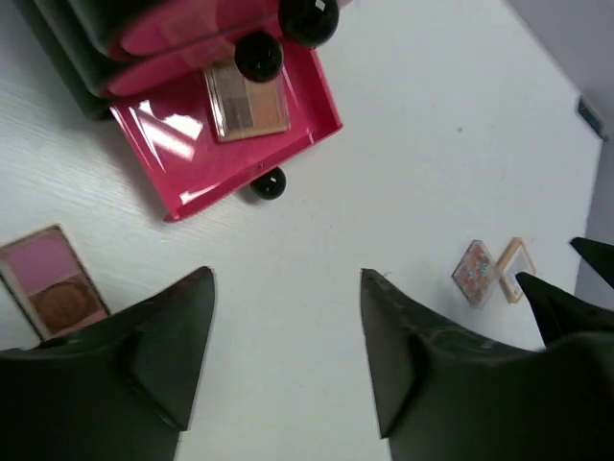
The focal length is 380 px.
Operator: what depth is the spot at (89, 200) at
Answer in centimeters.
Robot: roughly 26.8 centimeters
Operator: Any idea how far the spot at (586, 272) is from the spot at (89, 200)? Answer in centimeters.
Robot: roughly 80.3 centimeters
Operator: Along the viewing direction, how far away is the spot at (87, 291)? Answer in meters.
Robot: roughly 0.264 meters
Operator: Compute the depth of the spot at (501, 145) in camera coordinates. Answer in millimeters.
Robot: roughly 530 millimeters
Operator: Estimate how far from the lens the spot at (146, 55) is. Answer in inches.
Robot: roughly 7.0 inches
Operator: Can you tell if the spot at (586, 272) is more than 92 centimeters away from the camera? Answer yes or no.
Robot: no
